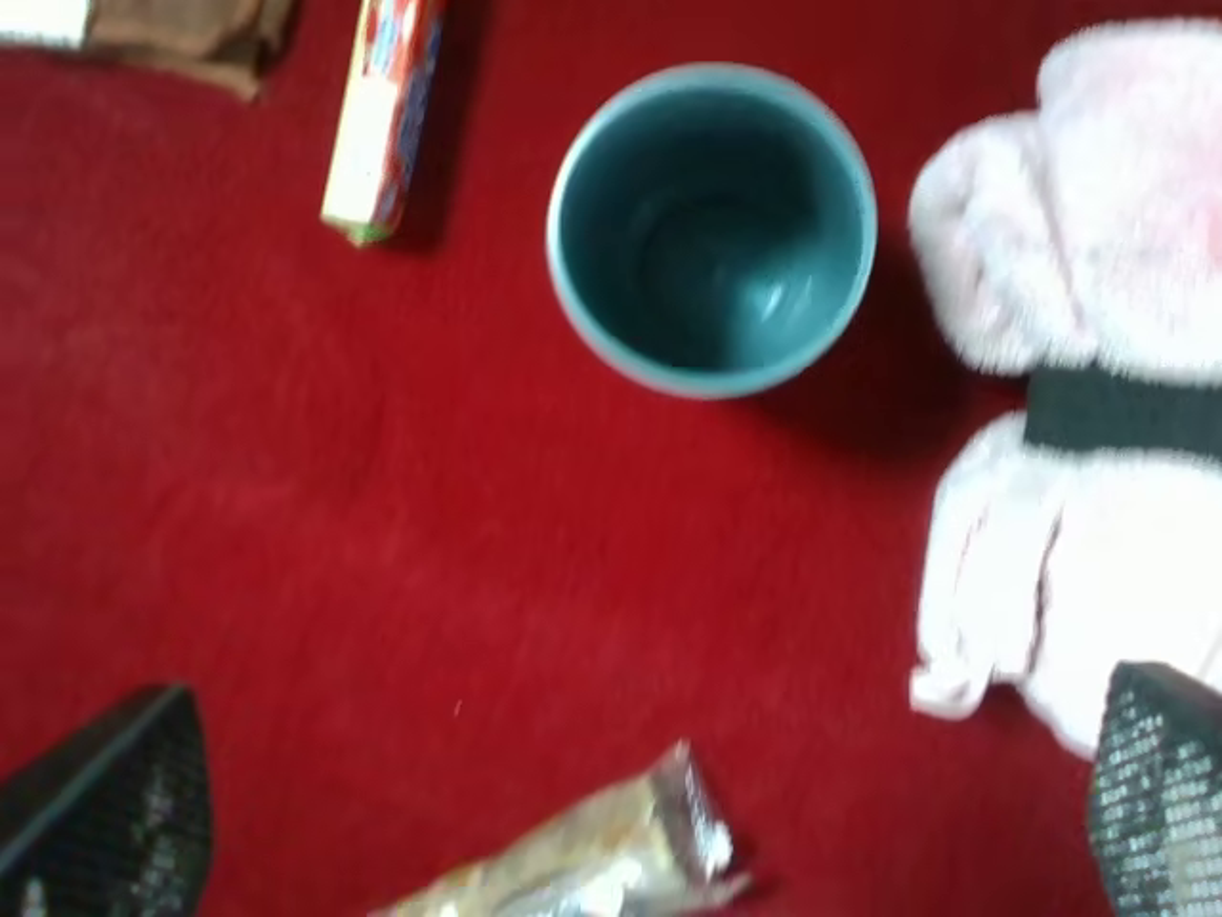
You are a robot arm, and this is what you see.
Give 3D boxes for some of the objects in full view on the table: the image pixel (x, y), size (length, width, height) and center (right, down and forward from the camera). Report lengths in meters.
1. teal cup: [711, 228], [0.071, 0.070, 0.115], [0.026, -0.054, 0.310] m

